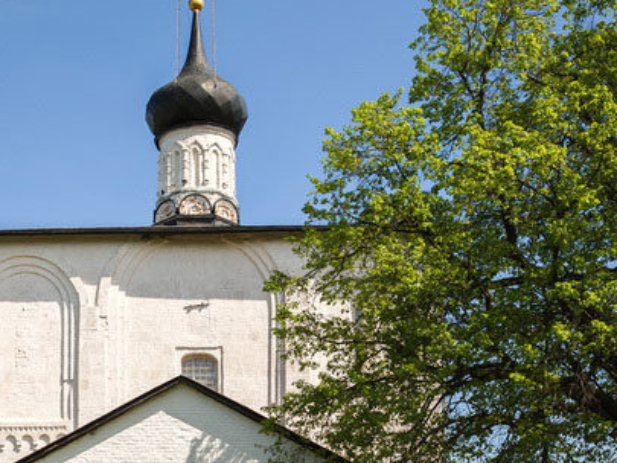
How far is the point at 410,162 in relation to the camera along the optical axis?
13.6 m

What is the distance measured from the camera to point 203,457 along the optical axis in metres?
14.9

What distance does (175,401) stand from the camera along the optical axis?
1506cm

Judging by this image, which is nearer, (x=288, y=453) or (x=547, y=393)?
(x=547, y=393)

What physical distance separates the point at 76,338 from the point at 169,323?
6.57ft

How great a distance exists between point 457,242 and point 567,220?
1391 millimetres

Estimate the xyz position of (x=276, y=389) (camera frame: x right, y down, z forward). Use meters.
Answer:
(-0.68, 3.32, 20.16)

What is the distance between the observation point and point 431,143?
1356 cm

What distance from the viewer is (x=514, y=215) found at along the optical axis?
1295 centimetres

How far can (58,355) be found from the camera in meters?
19.9

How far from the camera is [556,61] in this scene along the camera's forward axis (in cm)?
1392

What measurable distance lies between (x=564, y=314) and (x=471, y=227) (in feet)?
5.49

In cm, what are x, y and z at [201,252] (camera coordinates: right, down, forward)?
(-231, 44, 2074)

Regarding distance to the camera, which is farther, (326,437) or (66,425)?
(66,425)

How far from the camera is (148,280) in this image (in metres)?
20.5

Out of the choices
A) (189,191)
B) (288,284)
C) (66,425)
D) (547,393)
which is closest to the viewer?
(547,393)

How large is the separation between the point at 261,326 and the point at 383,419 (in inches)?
307

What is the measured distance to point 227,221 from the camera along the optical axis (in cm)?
2507

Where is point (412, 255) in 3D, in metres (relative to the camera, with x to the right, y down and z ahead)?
(1.35, 0.32, 12.98)

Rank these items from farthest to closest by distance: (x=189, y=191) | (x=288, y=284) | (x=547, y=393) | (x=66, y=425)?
(x=189, y=191), (x=66, y=425), (x=288, y=284), (x=547, y=393)

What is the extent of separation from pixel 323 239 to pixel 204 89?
12073 millimetres

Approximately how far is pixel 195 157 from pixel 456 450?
44.9 ft

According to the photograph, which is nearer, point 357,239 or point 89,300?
point 357,239
